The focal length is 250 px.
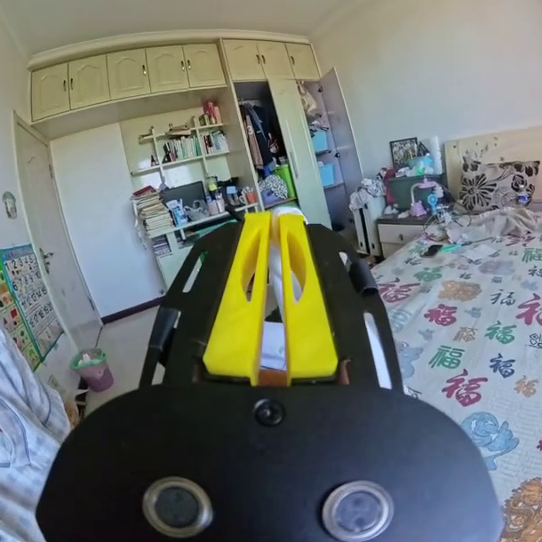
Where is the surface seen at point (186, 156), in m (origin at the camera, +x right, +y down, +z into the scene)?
(-0.888, -1.146, 2.291)

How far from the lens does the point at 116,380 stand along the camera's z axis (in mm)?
1582

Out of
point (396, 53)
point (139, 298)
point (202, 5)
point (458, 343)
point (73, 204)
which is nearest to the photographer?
point (458, 343)

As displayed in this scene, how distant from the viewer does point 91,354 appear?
1523 mm

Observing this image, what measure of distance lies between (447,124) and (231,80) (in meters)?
2.047

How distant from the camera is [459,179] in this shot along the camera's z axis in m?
1.548

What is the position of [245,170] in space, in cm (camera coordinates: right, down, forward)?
(-26.2, -102.0, 239.1)

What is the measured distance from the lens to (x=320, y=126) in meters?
2.575

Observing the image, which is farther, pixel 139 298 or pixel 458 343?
pixel 139 298

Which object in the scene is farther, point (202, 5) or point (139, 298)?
point (139, 298)

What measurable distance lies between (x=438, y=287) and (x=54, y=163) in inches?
125.05

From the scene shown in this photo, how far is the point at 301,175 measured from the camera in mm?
2491

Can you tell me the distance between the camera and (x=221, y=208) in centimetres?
230.9

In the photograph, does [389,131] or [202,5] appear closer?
[202,5]

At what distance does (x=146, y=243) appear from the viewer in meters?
2.204

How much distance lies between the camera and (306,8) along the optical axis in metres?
1.575

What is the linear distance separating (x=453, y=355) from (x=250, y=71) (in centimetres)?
271.1

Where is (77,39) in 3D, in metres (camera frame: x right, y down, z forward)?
(-1.657, -1.792, 1.062)

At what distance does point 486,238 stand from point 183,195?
2542 millimetres

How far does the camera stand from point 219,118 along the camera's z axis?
2.320 m

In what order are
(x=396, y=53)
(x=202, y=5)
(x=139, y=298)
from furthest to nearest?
(x=139, y=298) → (x=396, y=53) → (x=202, y=5)

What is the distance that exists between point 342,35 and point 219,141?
1.860 meters

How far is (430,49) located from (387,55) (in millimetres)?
452
